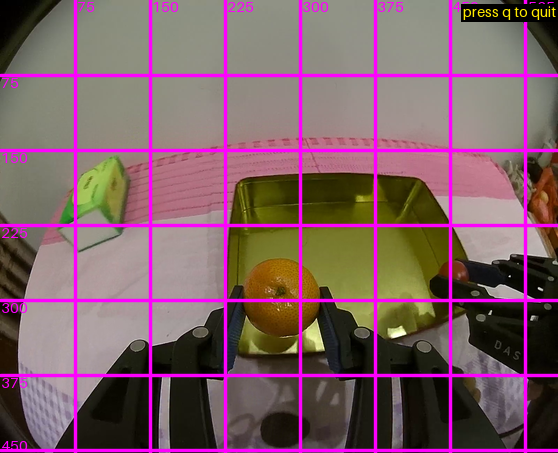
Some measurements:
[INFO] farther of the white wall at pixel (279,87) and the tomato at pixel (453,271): the white wall
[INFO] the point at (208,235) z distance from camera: 243 mm
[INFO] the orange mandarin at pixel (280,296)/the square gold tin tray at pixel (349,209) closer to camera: the orange mandarin
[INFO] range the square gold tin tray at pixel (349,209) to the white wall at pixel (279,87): 222 mm
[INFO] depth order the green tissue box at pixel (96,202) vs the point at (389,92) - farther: the point at (389,92)
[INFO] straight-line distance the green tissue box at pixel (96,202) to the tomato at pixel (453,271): 393 mm
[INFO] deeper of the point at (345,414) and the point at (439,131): the point at (439,131)
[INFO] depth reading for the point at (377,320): 180 mm
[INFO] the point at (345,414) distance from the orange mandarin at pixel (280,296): 142 mm
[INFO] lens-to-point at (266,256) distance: 223 mm
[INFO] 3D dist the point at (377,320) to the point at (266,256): 130 mm
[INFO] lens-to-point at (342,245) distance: 230 mm
